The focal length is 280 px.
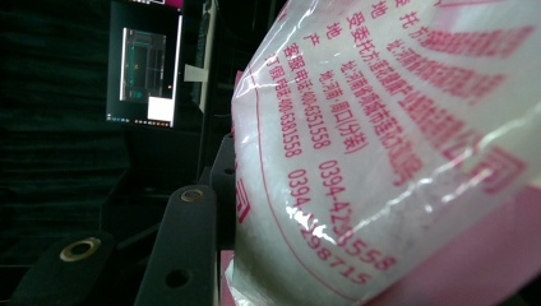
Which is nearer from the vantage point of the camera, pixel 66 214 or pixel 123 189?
pixel 123 189

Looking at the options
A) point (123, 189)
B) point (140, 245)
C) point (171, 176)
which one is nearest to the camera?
point (140, 245)

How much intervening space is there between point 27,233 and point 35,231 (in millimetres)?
58

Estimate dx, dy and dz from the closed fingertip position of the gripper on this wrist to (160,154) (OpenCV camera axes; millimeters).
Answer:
(-849, 10, 1991)

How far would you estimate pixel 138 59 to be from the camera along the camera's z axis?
1.75 m

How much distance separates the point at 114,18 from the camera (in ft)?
5.53

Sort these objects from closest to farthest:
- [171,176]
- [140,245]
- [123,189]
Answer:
[140,245], [123,189], [171,176]

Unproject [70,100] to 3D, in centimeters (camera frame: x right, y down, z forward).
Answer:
(-151.2, -40.3, 208.0)

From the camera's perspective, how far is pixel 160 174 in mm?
2147

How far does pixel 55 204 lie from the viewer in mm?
2226

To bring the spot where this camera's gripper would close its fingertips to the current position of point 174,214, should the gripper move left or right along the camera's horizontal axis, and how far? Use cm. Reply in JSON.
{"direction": "left", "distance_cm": 3.6}

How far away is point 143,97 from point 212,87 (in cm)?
81.3

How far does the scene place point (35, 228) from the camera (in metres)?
2.24

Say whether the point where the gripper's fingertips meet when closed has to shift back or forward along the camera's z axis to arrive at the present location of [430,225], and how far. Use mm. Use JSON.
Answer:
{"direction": "back", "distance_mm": 54}

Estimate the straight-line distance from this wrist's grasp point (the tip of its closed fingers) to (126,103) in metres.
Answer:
1.95

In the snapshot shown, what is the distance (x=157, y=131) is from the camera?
2.04 m

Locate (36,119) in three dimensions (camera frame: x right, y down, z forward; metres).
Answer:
(-1.763, -0.257, 2.067)

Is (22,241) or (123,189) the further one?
(22,241)

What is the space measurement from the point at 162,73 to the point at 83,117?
2.811 feet

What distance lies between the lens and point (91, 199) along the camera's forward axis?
7.432 feet

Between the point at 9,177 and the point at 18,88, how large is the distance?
2.281ft

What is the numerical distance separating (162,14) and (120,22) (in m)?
0.26

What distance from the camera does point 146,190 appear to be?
2059 mm

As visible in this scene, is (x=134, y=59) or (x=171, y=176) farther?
(x=171, y=176)

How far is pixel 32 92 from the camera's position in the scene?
2.02m

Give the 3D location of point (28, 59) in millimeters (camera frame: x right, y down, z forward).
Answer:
(-1738, -676, 1976)

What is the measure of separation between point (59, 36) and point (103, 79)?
15.70 inches
